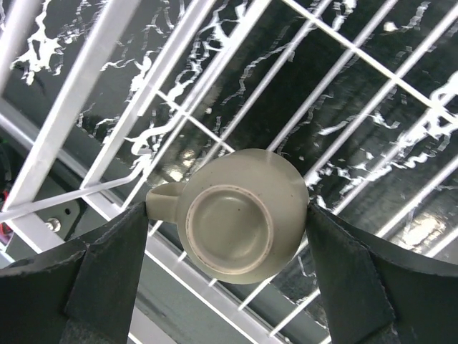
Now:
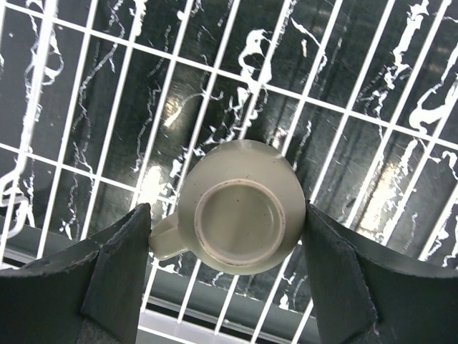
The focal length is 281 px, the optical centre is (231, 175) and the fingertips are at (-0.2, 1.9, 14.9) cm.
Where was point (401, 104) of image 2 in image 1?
out of view
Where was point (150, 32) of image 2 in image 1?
[348, 33]
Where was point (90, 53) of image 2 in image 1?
[271, 33]
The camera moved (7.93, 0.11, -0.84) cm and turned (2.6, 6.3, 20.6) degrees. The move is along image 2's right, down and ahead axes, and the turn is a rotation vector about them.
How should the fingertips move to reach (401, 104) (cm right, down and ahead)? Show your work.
Same point in image 1: out of view, so can't triangulate
Depth ≈ 19.9 cm
Right of the camera ≈ 12.2 cm
Down from the camera ≈ -5.0 cm
From the fingertips = (right, down, depth) − fingertips = (12.2, -5.0, 19.9) − (-0.2, 1.9, 14.9) = (12.4, -6.9, 5.0) cm
Between the fingers? no
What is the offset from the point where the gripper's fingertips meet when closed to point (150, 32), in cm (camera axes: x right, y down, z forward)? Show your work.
Same point in image 1: (348, 33)
Lens distortion: small
Corrected for the turn = (348, 33) rotated by (-2.6, -6.3, -20.6) degrees = (260, 27)
Shift in x = 260 − 150 = 110 px
Pixels from centre = 260 − 231 = 29 px
Depth = (focal length × move right − pixels from centre × move ahead) ÷ shift = (281 × 7.93 − 29 × (-0.84)) ÷ 110 = (2228.33 − (-24.36)) ÷ 110 = 2252.69 ÷ 110 = 20.5 cm
Right of the camera = (x − centre x) × depth ÷ focal length = (150 − 231) × 20.5 ÷ 281 = -5.9 cm
Down from the camera = (y − centre y) × depth ÷ focal length = (32 − 175) × 20.5 ÷ 281 = -10.4 cm
From the fingertips = (right, down, depth) − fingertips = (-5.9, -10.4, 20.5) − (-0.2, 1.9, 14.9) = (-5.7, -12.3, 5.6) cm
Between the fingers? no
